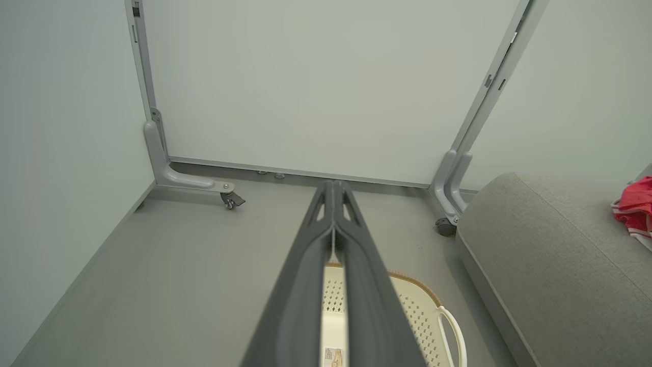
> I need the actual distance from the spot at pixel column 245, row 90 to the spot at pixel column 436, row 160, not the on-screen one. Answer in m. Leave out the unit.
0.670
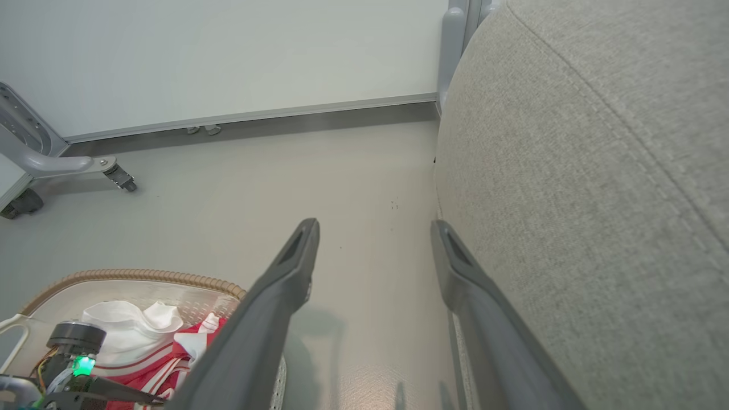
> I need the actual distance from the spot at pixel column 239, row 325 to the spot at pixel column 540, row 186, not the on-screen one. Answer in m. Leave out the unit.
0.139
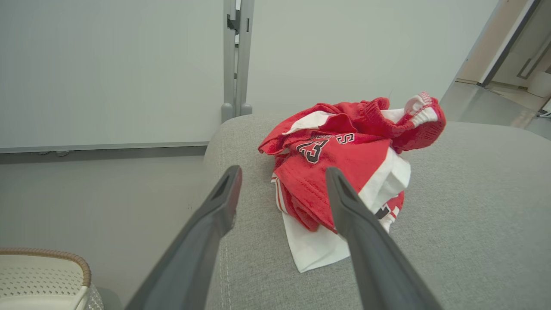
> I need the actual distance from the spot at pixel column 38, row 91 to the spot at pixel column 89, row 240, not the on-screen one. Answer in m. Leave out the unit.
0.442
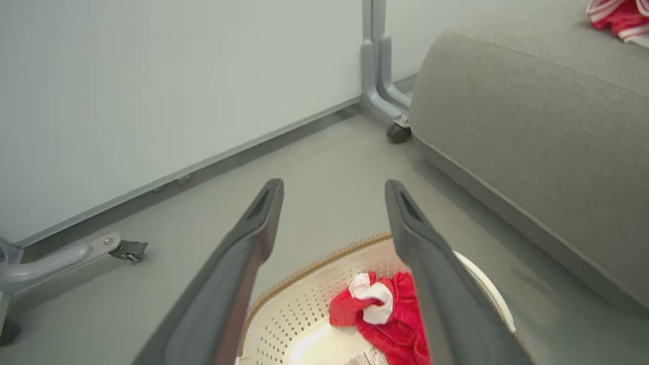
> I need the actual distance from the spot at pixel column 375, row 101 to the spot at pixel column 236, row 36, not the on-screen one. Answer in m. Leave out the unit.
0.405
